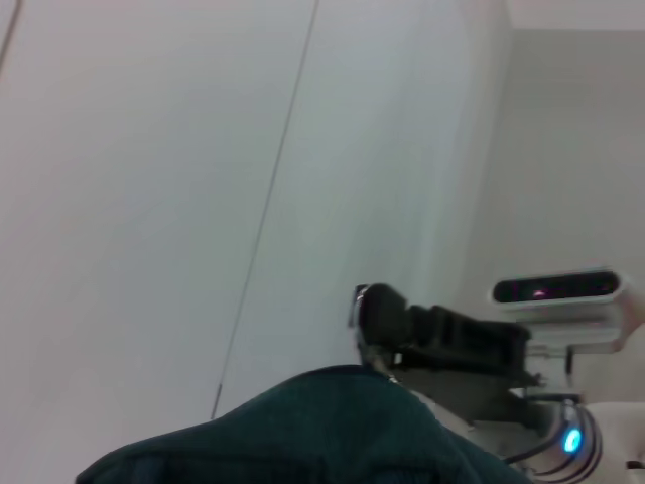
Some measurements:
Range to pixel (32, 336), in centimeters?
It's about 48 centimeters away.
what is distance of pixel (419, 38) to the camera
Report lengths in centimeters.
Maybe 100 centimeters.
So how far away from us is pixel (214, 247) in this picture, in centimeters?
Roughly 64 centimeters from the viewpoint.
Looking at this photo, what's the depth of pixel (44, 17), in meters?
Looks like 0.43 meters.
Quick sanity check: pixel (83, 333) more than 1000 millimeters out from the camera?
No.
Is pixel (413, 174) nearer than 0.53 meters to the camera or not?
No.
